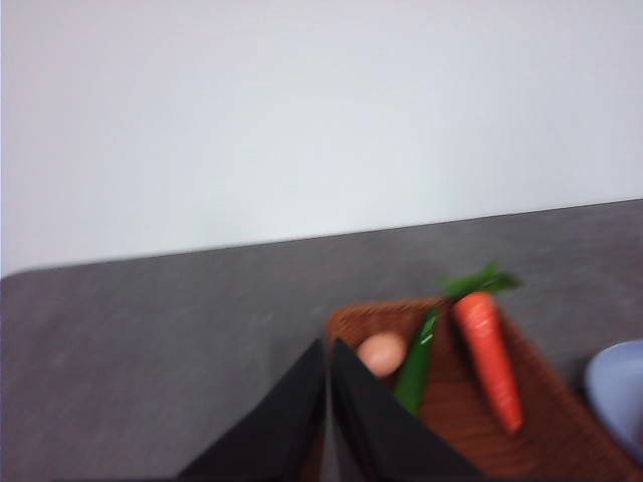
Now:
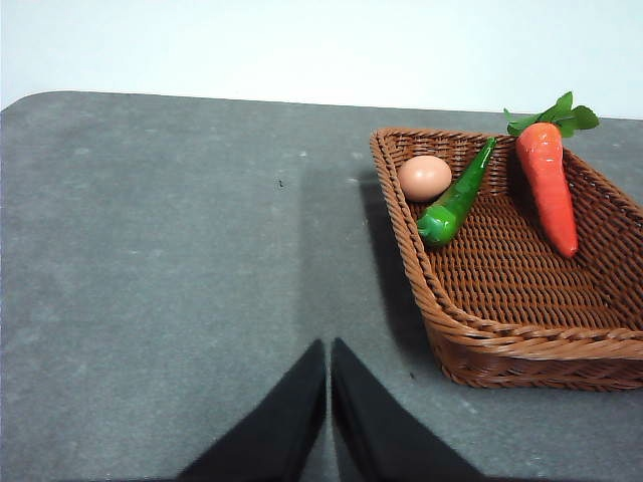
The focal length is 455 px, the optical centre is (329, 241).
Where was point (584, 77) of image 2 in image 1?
[509, 183]
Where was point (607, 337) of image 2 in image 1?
out of view
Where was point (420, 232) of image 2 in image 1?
hidden
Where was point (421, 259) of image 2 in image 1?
out of view
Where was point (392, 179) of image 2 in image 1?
hidden
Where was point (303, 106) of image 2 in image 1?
[261, 248]
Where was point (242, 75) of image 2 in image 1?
[200, 229]
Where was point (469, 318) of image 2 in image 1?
out of view
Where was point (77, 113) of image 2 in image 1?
[45, 303]
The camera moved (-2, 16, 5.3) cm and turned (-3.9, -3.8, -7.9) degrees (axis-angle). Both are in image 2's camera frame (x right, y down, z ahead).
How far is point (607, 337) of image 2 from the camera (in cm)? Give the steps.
Match in image 1: out of view, so can't triangulate
Depth ≈ 22.3 cm
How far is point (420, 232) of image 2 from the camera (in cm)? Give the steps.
Match in image 1: hidden, so can't triangulate
Depth ≈ 35.1 cm
